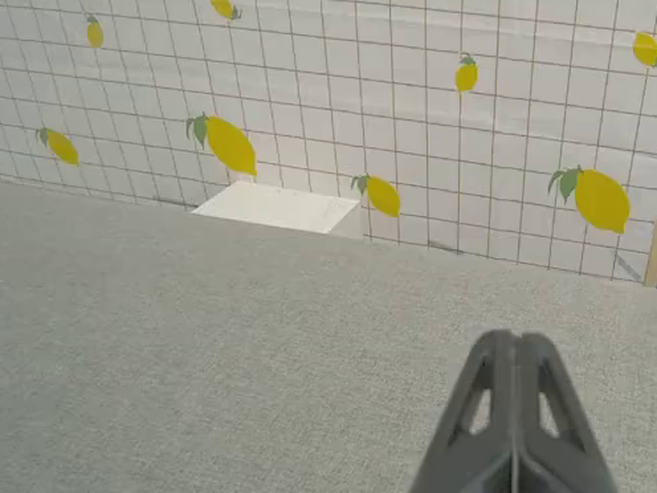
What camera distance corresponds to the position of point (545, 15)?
2.620 feet

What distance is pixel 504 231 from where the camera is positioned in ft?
3.169

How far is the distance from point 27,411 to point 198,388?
7.7cm

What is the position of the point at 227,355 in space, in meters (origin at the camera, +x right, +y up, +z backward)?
(-0.051, -0.058, -0.366)

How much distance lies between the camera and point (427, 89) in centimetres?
91.7

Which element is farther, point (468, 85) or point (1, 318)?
point (468, 85)

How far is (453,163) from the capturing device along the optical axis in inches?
37.50

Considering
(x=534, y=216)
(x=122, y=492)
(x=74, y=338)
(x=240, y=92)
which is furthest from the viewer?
(x=240, y=92)

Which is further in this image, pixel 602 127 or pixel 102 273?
pixel 602 127

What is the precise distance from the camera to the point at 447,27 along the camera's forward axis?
86.6 centimetres

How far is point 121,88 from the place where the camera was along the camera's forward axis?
1.158 m

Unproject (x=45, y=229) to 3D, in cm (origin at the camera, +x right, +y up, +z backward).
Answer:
(-19.7, 1.1, -53.1)

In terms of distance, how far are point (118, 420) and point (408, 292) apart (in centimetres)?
17.6

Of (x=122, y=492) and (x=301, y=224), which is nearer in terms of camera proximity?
(x=122, y=492)

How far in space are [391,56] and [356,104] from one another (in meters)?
0.092

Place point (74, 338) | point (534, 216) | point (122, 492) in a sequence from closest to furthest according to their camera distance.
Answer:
point (122, 492)
point (74, 338)
point (534, 216)

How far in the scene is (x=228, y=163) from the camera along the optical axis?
1135 millimetres

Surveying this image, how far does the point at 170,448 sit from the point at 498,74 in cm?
70.2

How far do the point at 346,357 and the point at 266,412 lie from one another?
5.4 cm

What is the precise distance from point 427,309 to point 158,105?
851 mm

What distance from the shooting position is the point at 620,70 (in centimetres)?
78.3

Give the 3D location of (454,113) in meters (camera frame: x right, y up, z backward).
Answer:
(0.177, 0.188, -0.915)

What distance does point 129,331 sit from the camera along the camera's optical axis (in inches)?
15.55
